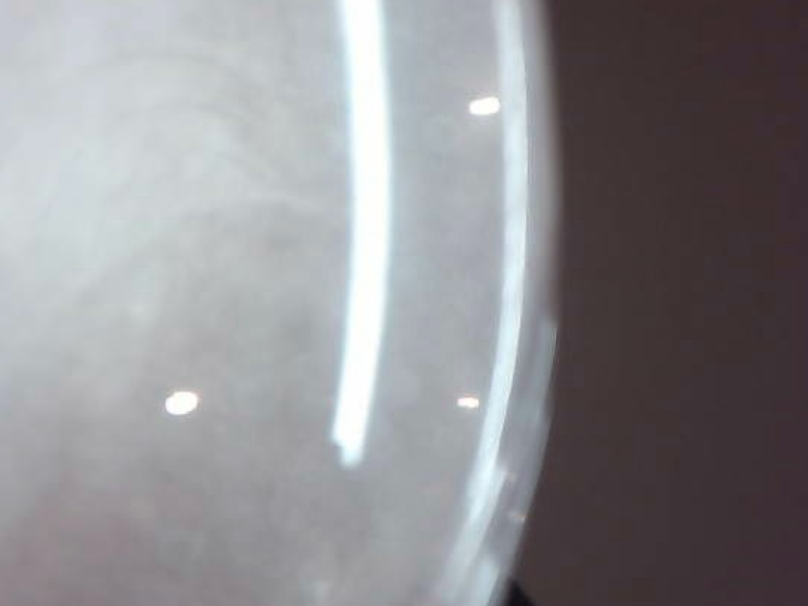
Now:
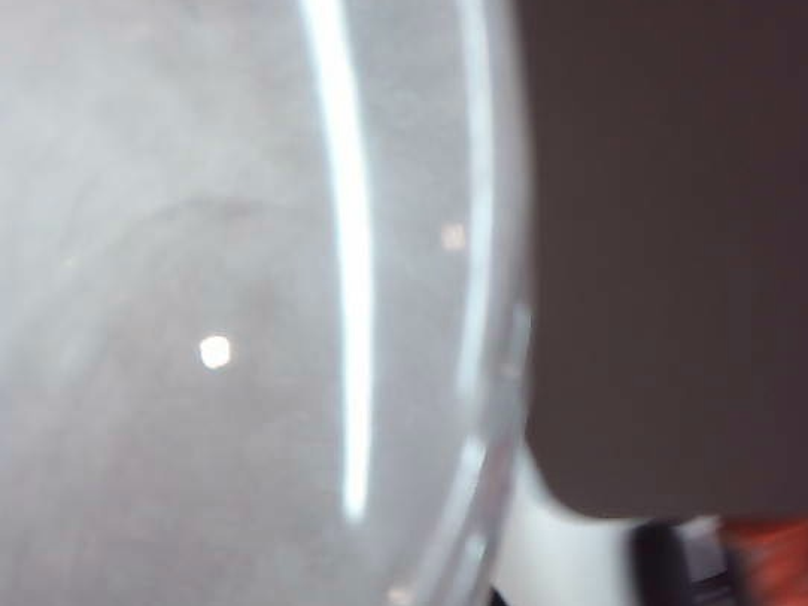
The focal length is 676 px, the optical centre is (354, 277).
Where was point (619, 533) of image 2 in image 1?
out of view
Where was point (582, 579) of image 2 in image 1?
out of view
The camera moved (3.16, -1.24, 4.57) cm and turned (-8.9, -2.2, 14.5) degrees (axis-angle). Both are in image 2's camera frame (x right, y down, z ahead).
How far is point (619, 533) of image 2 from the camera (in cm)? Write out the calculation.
Same point in image 1: out of view, so can't triangulate
Depth ≈ 73.1 cm
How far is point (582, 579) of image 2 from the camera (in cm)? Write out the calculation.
Same point in image 1: out of view, so can't triangulate
Depth ≈ 65.6 cm
